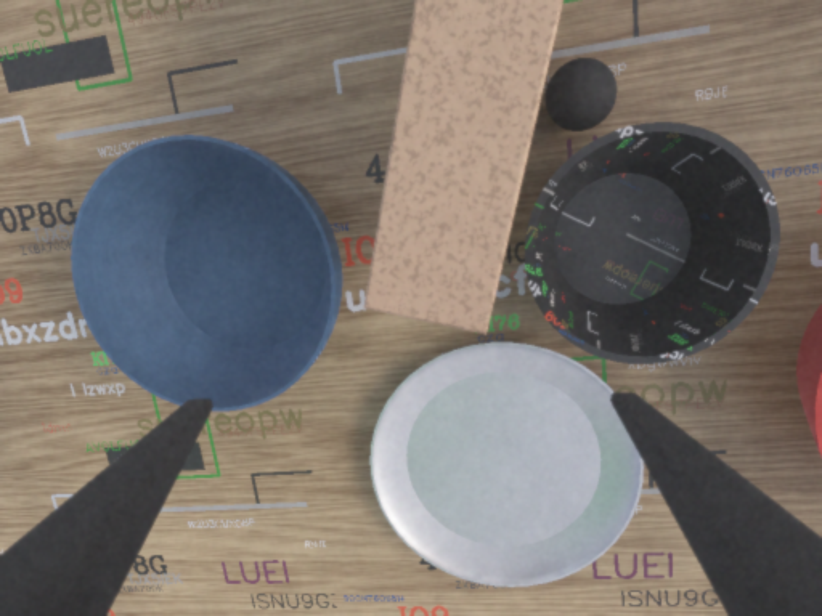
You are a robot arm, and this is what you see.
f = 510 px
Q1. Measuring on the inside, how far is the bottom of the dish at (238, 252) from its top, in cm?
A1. 4.2cm

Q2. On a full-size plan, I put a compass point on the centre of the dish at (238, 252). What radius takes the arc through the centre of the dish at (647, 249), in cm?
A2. 18.3cm

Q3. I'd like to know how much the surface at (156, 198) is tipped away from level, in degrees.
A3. 59°

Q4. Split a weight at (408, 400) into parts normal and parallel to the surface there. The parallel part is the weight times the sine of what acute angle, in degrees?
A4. 25°

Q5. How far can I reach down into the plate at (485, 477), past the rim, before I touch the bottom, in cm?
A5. 0.9cm

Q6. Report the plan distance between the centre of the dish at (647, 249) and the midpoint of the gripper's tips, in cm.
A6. 8.9cm

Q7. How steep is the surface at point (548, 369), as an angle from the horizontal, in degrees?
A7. 23°

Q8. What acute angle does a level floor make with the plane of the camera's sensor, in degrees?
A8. 15°

